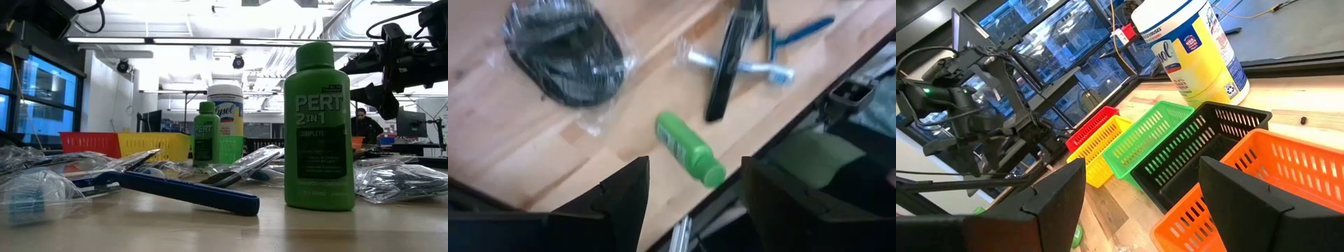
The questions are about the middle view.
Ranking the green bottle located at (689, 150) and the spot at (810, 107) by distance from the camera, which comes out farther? When the green bottle located at (689, 150) and the spot at (810, 107) are compared by camera distance, the farther is the spot at (810, 107).
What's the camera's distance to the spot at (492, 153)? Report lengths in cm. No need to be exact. Relative to the camera, the spot at (492, 153) sits at a depth of 20 centimetres.
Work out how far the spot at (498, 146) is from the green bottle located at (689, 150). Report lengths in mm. The actual distance between the spot at (498, 146) and the green bottle located at (689, 150) is close to 171 millimetres.
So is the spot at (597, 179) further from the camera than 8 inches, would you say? yes
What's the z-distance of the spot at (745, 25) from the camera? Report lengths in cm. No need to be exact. Relative to the camera, the spot at (745, 25) sits at a depth of 23 centimetres.
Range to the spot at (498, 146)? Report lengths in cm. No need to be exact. From the lens, the spot at (498, 146) is about 20 centimetres away.
